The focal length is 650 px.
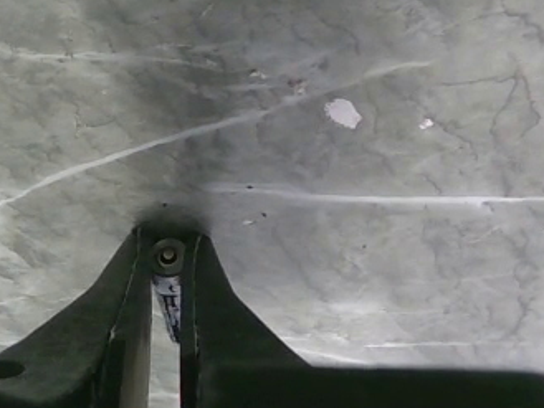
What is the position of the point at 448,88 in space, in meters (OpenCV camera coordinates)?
(0.029, -0.019, 0.112)

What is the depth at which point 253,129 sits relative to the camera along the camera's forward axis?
118 mm

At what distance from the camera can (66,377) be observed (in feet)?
0.222

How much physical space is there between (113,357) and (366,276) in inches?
3.88

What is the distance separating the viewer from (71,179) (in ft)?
0.417

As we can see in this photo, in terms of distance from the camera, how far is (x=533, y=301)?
18.2cm

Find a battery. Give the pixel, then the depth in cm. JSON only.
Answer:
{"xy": [169, 255], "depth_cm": 12.7}

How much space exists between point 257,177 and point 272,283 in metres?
0.045

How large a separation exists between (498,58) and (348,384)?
0.086 m

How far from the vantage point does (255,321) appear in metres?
0.093

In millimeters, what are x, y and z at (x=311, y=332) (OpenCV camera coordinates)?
(11, 37, 193)

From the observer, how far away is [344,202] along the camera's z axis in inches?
5.47

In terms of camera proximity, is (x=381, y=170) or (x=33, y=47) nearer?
(x=33, y=47)

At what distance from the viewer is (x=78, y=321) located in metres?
0.090

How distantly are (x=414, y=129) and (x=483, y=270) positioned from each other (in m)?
0.060

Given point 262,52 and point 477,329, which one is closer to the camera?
point 262,52

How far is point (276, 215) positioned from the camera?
141mm
